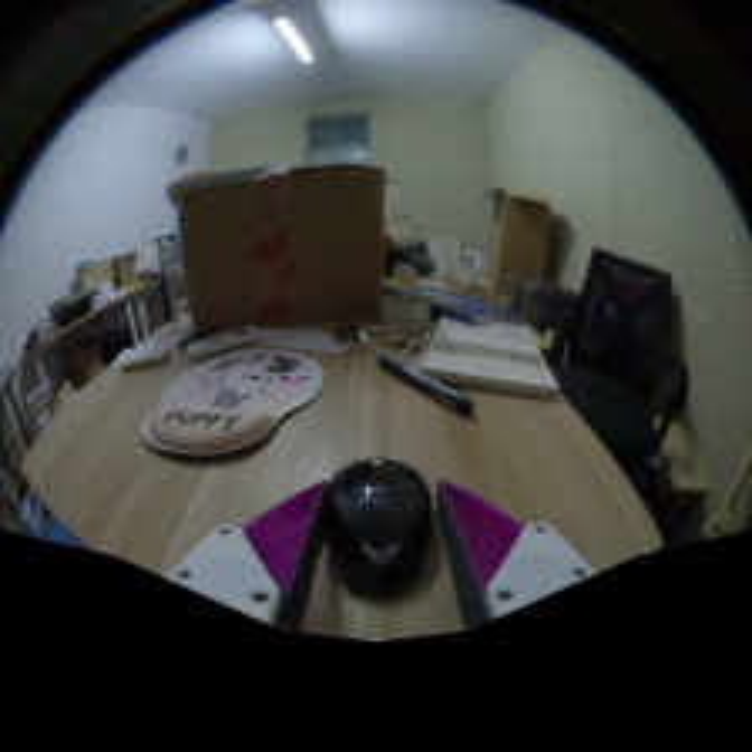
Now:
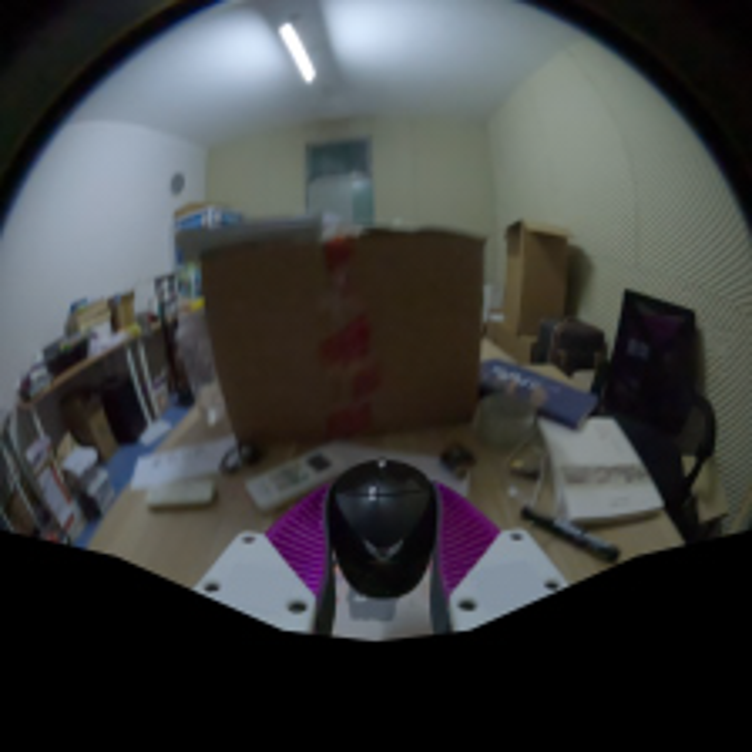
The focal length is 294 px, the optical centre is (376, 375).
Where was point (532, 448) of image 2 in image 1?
[424, 332]
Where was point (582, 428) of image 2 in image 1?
[482, 325]
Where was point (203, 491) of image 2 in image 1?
[159, 353]
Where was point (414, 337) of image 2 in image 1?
[322, 241]
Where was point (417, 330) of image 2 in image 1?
[324, 236]
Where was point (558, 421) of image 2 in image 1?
[457, 318]
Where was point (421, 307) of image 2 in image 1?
[327, 219]
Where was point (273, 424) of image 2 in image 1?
[220, 313]
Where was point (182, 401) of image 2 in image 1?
hidden
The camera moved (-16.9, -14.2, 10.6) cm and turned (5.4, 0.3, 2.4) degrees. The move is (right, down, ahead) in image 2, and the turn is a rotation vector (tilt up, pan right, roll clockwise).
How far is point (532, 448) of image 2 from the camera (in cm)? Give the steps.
In image 1: (424, 332)
Lens distortion: too large to triangulate
Depth by eye ≈ 40.6 cm
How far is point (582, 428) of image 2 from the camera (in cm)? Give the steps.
In image 1: (482, 325)
Lens distortion: too large to triangulate
Depth by eye ≈ 41.3 cm
